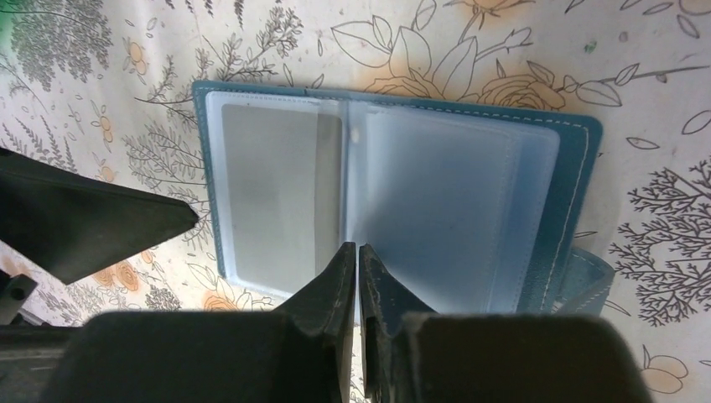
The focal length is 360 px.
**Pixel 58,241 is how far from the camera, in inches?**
~6.2 in

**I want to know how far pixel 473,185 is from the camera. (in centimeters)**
~12.3 cm

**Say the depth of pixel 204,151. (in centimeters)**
~18.8 cm

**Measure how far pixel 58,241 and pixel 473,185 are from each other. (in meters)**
~0.176 m

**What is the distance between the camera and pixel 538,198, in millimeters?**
~116 mm

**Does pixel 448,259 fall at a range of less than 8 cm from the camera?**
no

